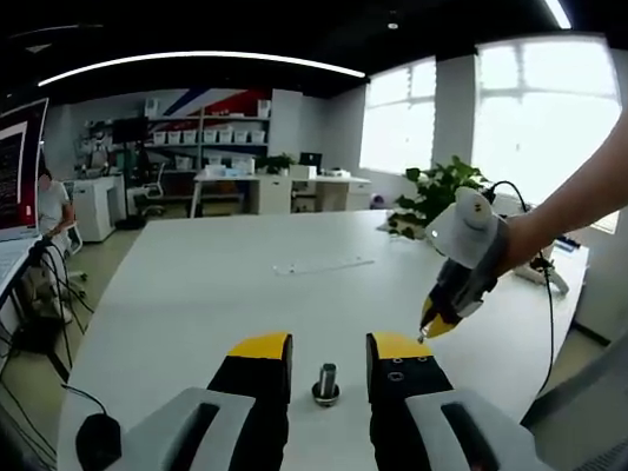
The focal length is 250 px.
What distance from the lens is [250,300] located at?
0.505 metres

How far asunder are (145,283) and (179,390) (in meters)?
0.345

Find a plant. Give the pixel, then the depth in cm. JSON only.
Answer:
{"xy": [437, 188], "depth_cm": 95.6}

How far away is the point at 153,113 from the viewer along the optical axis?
4.718 meters

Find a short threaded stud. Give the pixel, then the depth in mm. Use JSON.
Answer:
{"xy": [325, 385], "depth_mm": 269}

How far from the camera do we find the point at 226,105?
541.4 centimetres

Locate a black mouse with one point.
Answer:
(97, 443)

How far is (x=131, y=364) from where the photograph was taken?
27.2cm

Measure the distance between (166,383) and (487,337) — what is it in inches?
22.34

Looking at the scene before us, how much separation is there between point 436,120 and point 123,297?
3751 mm

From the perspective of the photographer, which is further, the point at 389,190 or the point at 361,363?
the point at 389,190

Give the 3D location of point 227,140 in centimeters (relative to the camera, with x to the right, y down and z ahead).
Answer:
(-212.4, -228.9, 552.9)

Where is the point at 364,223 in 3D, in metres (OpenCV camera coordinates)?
(0.244, -0.059, 1.185)

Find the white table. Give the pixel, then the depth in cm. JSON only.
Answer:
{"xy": [238, 277], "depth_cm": 59.8}

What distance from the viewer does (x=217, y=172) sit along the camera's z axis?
3.350 m

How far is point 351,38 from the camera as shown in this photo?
10.035ft

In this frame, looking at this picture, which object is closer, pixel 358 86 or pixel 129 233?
pixel 129 233

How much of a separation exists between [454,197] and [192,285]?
3.256ft

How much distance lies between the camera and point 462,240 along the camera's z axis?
22.0 centimetres

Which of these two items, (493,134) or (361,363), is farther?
(493,134)

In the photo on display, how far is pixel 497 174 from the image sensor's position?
2190 millimetres
